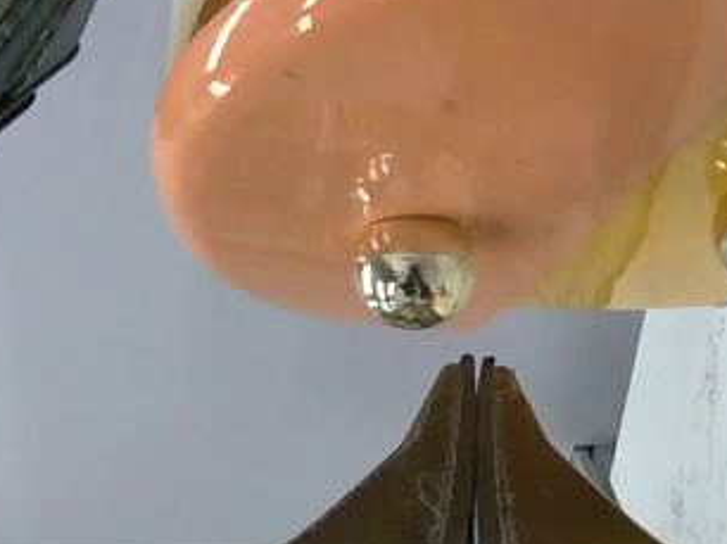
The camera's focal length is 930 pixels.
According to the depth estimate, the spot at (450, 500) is 9.1 cm from the camera.
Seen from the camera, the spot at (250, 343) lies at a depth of 63.6 cm.
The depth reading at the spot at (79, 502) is 69.2 cm.
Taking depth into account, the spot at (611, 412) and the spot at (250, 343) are 28.3 cm apart.
